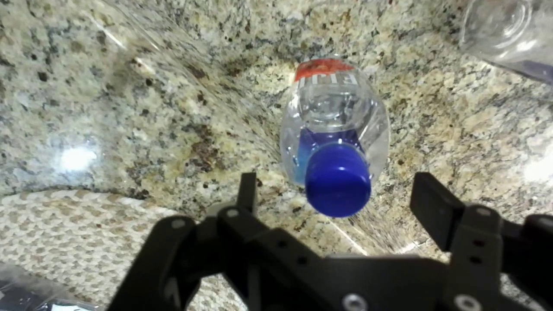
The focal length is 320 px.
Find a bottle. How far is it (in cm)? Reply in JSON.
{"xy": [332, 112], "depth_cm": 18.3}
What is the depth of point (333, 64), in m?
0.241
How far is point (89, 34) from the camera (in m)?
0.189
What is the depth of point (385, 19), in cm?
27.2
